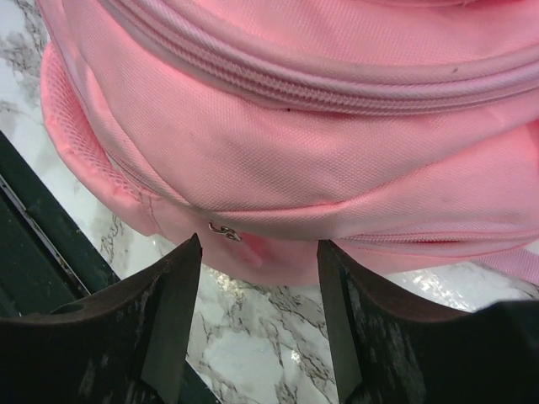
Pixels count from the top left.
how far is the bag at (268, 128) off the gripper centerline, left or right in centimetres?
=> 0.5 cm right.
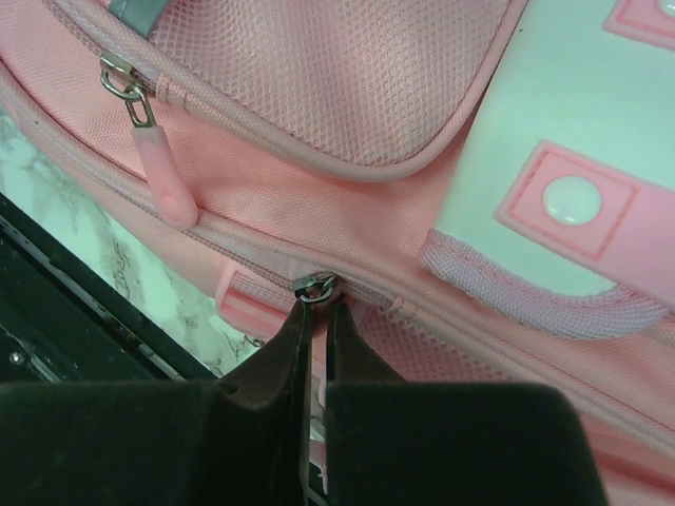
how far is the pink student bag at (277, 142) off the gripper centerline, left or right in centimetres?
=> 1.0 cm left.
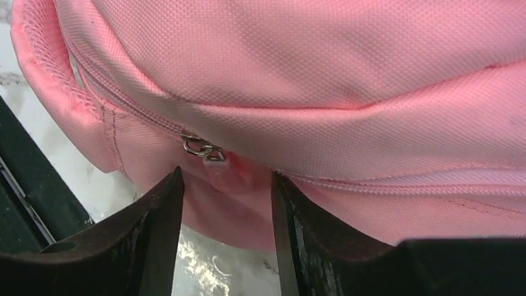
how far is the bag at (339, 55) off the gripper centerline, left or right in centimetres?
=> 2.8 cm right.
